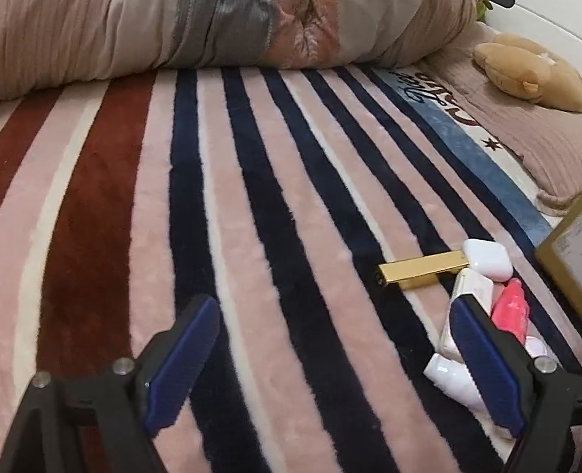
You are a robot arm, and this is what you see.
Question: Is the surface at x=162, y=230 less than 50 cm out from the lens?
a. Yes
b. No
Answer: a

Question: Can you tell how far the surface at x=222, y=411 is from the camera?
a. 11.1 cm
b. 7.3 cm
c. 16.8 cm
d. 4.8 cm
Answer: c

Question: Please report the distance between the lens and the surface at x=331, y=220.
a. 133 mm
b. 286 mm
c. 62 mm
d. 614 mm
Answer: b

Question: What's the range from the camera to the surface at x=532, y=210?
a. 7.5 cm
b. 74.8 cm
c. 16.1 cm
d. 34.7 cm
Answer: d

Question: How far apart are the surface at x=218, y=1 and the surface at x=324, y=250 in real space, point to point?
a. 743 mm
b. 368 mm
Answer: b

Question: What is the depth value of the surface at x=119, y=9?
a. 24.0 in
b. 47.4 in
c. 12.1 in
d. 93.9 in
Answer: c

